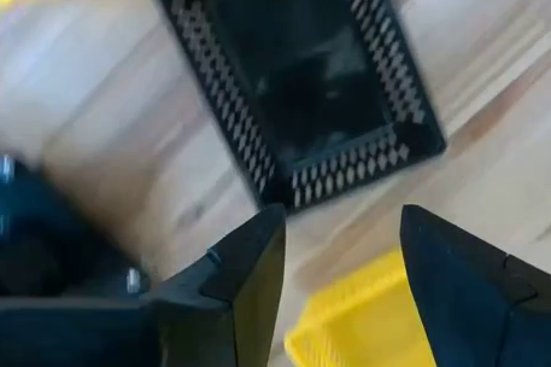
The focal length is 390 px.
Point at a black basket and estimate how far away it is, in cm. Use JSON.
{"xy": [276, 3], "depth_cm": 25.2}
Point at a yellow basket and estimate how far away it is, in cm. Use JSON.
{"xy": [358, 331], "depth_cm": 30.5}
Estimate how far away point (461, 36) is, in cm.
26.1
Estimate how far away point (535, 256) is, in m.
0.297
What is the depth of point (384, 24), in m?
0.216
